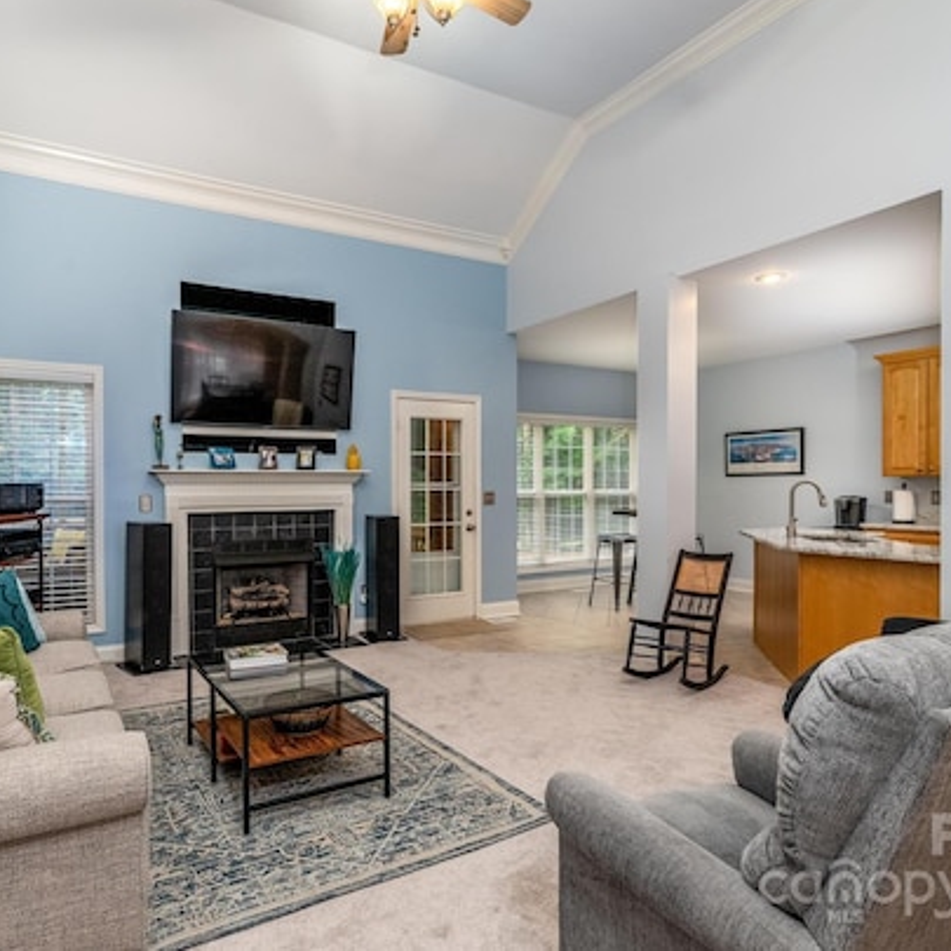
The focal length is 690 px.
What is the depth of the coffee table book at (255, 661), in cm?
312.1
